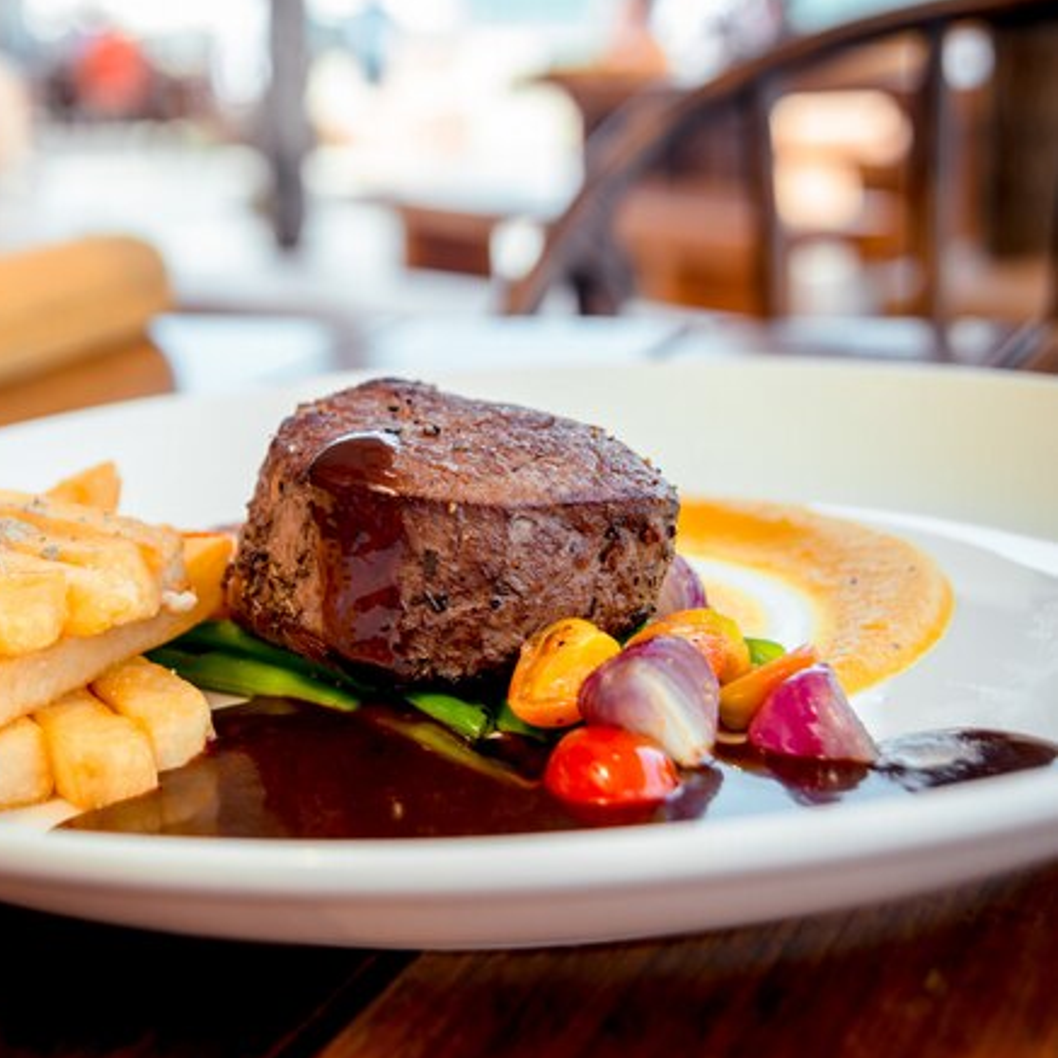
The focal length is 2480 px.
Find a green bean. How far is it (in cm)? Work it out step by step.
Position in the image: (250, 676)
Endpoints: (148, 654), (359, 703)
Size in pixels = √((359 - 148)² + (703 - 654)²) = 217 px
Physical size ≈ 4.3 cm
Distance from the camera = focal length · physical size / size in pixels = 2480 · 4.3 / 217 = 49.1 cm
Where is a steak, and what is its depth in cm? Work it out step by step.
Position in the image: (444, 533)
Endpoints: (240, 543), (671, 524)
Size in pixels = √((671 - 240)² + (543 - 524)²) = 431 px
Physical size ≈ 8.4 cm
Distance from the camera = focal length · physical size / size in pixels = 2480 · 8.4 / 431 = 48.3 cm
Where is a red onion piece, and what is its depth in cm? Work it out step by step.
Position in the image: (657, 698)
Endpoints: (594, 674), (715, 720)
Size in pixels = √((715 - 594)² + (720 - 674)²) = 129 px
Physical size ≈ 2.3 cm
Distance from the camera = focal length · physical size / size in pixels = 2480 · 2.3 / 129 = 44.2 cm
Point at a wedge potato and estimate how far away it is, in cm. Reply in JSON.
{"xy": [32, 676], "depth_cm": 43.3}
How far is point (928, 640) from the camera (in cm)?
50.3
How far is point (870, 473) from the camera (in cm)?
62.6
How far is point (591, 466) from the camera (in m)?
0.490
